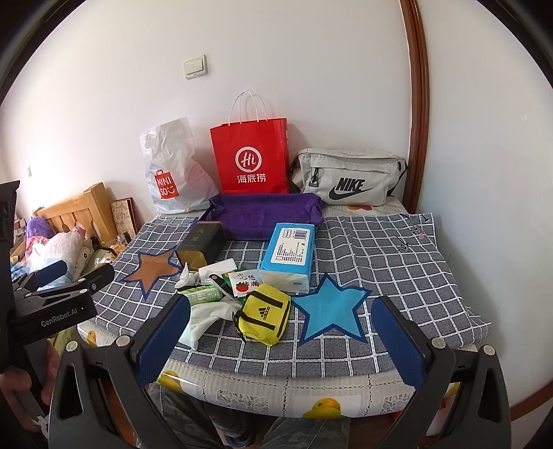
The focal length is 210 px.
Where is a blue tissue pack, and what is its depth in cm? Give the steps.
Location: (287, 262)
Opposite edges: (265, 254), (312, 260)
Apparent size = √((312 - 265)² + (260 - 254)²) = 47 px
Physical size ≈ 9.3 cm
Distance = focal length × physical size / apparent size = 210 × 9.3 / 47 = 41.6 cm
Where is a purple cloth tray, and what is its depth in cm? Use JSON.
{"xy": [248, 217], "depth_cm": 63.7}
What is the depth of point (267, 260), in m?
0.403
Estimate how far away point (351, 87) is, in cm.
58.5
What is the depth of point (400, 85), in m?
0.549
